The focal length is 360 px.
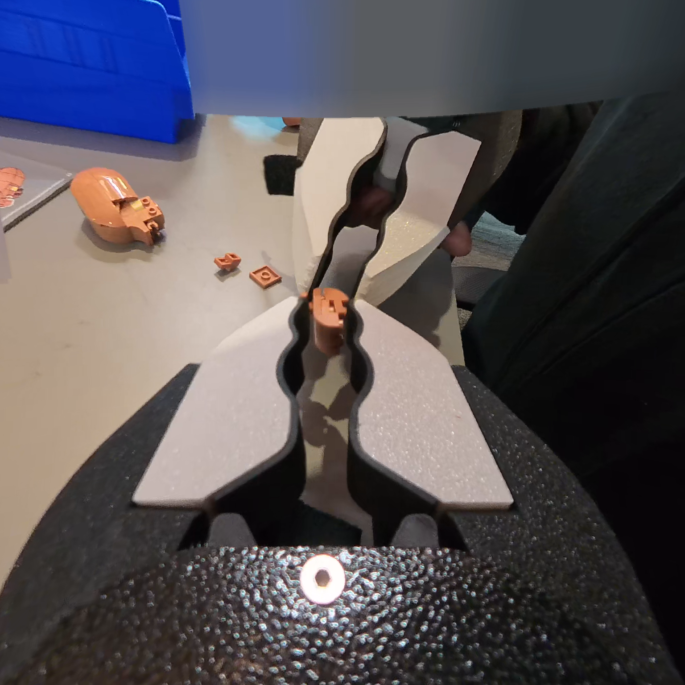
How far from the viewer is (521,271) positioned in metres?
0.24

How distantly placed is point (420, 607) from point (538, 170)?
310 mm

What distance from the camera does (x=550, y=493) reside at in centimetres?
6.6

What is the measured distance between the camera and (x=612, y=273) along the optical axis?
0.554 ft

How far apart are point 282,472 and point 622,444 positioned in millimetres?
154

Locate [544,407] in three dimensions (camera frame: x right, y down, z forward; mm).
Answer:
(106, 34, 196)

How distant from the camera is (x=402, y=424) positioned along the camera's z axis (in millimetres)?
78

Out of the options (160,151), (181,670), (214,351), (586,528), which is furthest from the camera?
(160,151)

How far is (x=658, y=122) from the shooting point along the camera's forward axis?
0.523ft

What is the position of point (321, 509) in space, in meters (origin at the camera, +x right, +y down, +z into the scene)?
(-0.010, 0.075, 0.164)

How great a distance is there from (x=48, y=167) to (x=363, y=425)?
322mm

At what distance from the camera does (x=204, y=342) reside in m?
0.20

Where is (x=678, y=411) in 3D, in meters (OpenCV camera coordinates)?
(0.122, 0.025, 0.137)

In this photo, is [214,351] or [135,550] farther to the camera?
[214,351]

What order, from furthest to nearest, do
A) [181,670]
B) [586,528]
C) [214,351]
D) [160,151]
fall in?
1. [160,151]
2. [214,351]
3. [586,528]
4. [181,670]

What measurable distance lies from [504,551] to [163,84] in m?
0.37

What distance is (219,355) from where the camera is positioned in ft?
0.31

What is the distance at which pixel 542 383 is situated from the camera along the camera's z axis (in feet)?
0.65

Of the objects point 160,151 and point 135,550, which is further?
point 160,151

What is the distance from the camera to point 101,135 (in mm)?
302

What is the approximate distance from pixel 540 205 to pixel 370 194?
18.1 centimetres

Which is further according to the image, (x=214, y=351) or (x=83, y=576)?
(x=214, y=351)

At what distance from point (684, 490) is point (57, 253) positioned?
32.5cm
